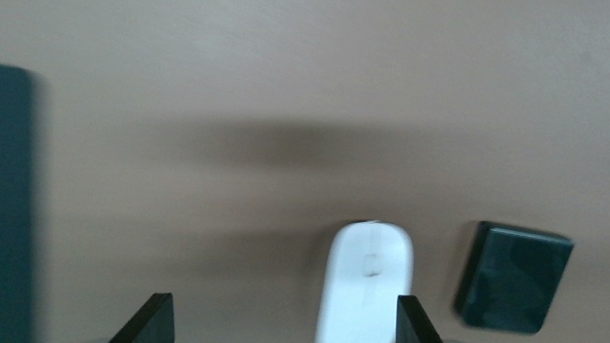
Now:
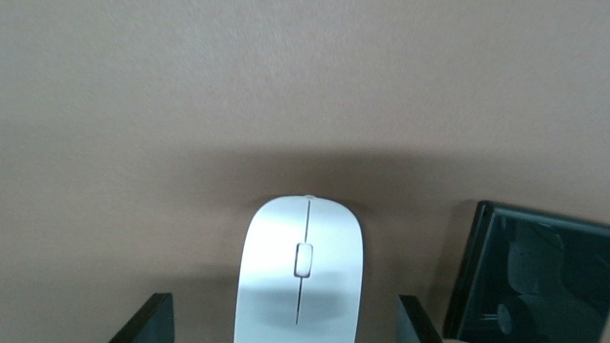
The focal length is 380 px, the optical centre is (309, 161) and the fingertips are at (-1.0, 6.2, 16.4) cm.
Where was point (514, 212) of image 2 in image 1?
[504, 231]
